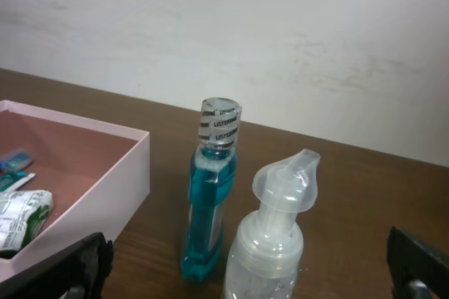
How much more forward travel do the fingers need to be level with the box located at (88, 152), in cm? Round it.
24 cm

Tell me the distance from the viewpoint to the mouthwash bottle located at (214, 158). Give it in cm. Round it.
21 cm

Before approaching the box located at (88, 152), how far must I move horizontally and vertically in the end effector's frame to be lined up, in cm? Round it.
left by 19 cm, then down by 8 cm

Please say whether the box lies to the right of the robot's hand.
no

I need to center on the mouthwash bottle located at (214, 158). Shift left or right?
left

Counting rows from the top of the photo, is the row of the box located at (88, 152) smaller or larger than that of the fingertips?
smaller

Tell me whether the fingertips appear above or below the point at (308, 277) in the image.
above

